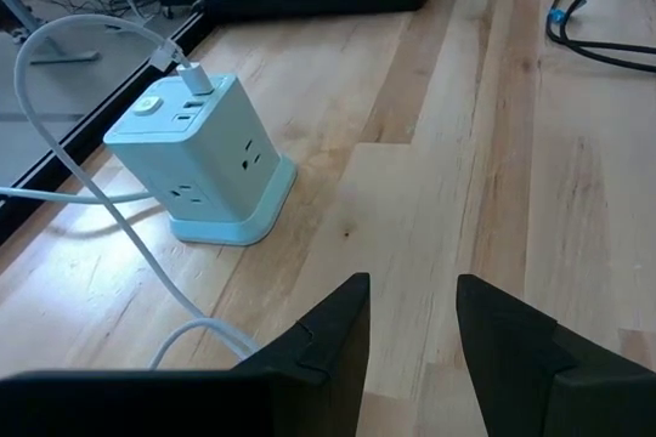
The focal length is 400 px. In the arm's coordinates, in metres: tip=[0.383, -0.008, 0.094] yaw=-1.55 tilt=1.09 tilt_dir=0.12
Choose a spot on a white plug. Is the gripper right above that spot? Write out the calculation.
White plug: at (192, 79)
Going straight down, the gripper lands at: (443, 404)
Gap right in the picture ≈ -0.120 m
Gap up in the picture ≈ 0.155 m
Picture right, in the arm's axes = (cos(yaw), sin(yaw)) = (cos(-1.55), sin(-1.55)) = (0.021, -1.000)
Picture up, in the arm's axes = (-sin(yaw), cos(yaw)) = (1.000, 0.021)
Move = gap right · picture right + gap up · picture up = -0.120 · (0.021, -1.000) + 0.155 · (1.000, 0.021) = (0.152, 0.123) m
New position = tip + move = (0.383, -0.008) + (0.152, 0.123) = (0.535, 0.115) m
Length of the move = √(0.152² + 0.123²) = 0.196 m
Lined up (within 0.02 m)? 0.196 ≥ 0.02, so no
